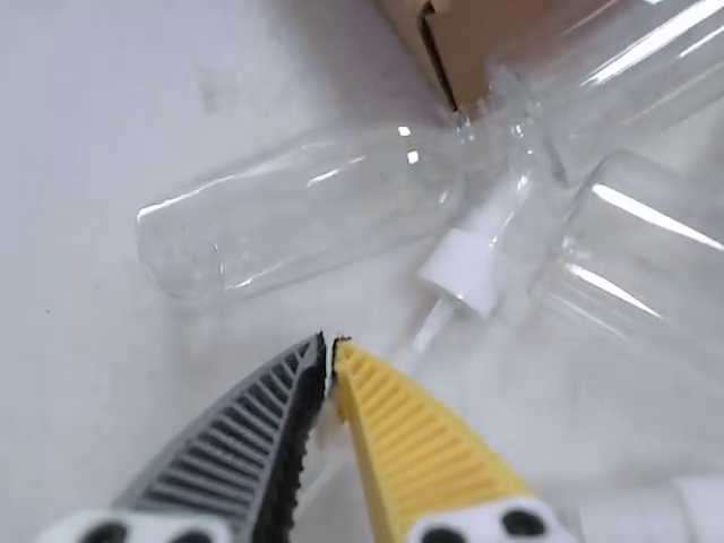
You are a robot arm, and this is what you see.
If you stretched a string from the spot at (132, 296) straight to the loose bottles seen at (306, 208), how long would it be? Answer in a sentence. The spot at (132, 296) and the loose bottles seen at (306, 208) are 76 mm apart.
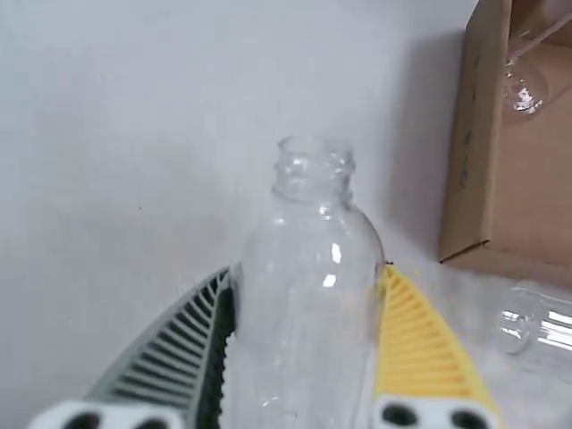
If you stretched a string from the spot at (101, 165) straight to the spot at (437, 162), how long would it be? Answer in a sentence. The spot at (101, 165) and the spot at (437, 162) are 184 mm apart.
